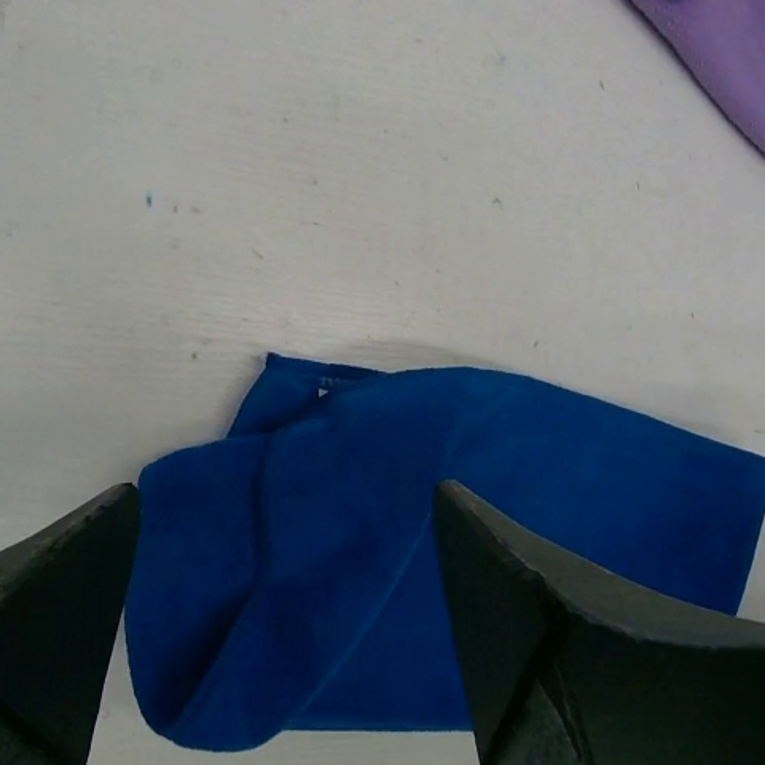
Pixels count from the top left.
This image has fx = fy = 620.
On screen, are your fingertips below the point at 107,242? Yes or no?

yes

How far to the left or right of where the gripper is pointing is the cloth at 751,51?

right 238 mm

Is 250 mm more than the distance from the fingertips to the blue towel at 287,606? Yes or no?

yes

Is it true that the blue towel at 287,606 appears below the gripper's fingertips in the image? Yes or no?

yes

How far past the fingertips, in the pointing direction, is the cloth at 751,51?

268 mm

